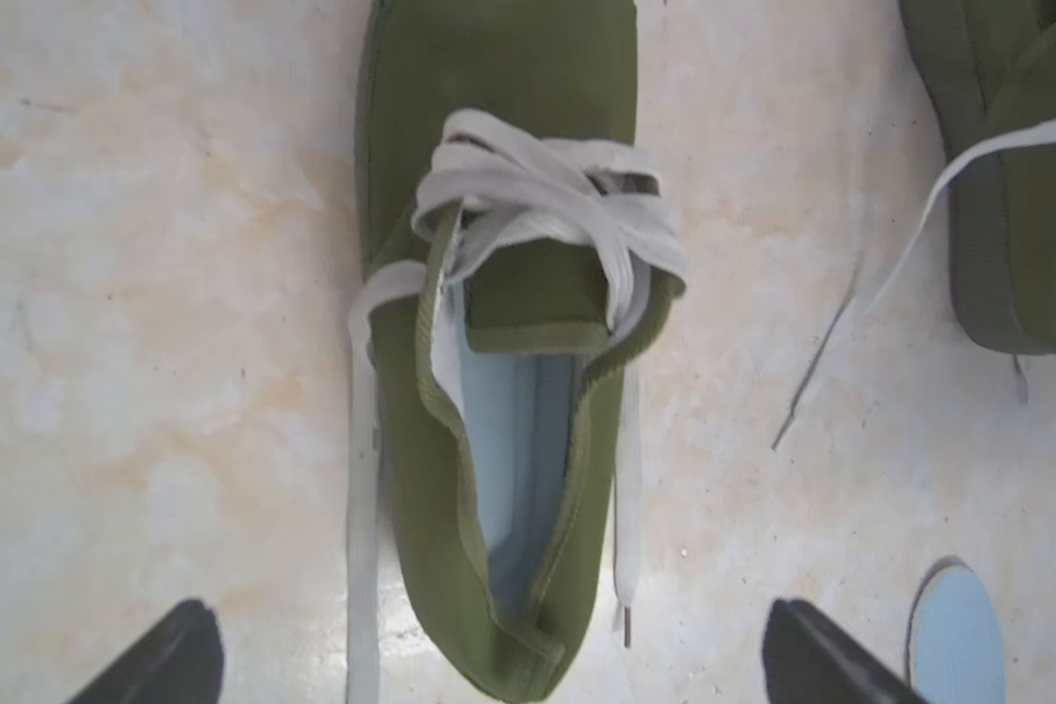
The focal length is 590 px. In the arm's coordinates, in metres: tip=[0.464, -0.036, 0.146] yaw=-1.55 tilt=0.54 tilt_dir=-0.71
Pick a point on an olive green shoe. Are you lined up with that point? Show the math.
Olive green shoe: at (1045, 68)
Spot straight below the gripper: (342, 404)
Gap right in the picture ≈ 0.292 m
Gap up in the picture ≈ 0.126 m
Picture right, in the arm's axes = (cos(yaw), sin(yaw)) = (cos(-1.55), sin(-1.55)) = (0.021, -1.000)
Picture up, in the arm's axes = (-sin(yaw), cos(yaw)) = (1.000, 0.021)
Move = gap right * picture right + gap up * picture up = 0.292 * (0.021, -1.000) + 0.126 * (1.000, 0.021) = (0.132, -0.289) m
New position = tip + move = (0.464, -0.036) + (0.132, -0.289) = (0.596, -0.325) m
Distance to move = sqrt(0.132^2 + (-0.289)^2) = 0.318 m
Lined up (within 0.02 m)? 0.318 >= 0.02, so no
